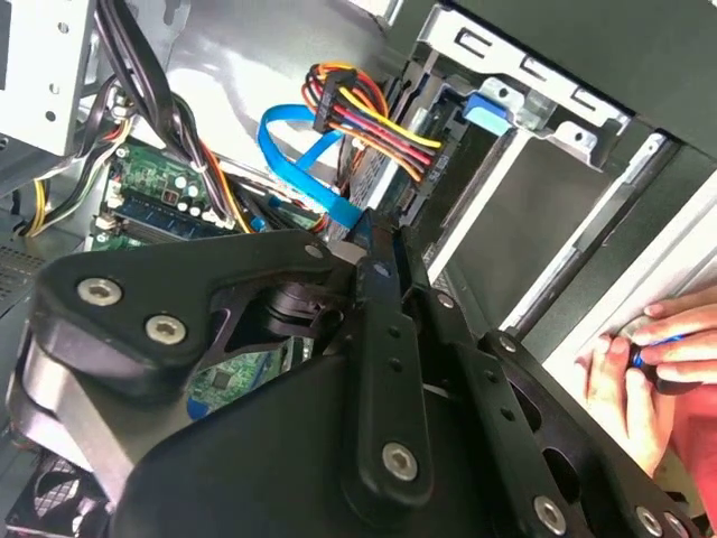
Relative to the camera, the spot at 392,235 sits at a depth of 153 mm.
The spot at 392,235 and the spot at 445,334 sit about 50 mm from each other.
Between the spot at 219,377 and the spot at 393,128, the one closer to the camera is the spot at 393,128.
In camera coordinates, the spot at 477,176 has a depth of 183 mm.
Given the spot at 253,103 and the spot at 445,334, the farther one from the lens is the spot at 253,103.
